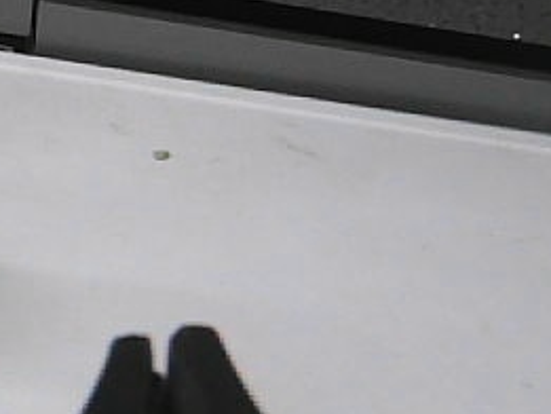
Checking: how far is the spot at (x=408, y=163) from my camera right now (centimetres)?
55.3 cm
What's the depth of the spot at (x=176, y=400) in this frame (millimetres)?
97 mm
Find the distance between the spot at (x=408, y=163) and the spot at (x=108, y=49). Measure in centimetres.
18.1 cm
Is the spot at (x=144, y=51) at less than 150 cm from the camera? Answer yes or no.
yes
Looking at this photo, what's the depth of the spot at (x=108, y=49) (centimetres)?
58.7 cm
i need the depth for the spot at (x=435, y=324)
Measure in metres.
0.437 m
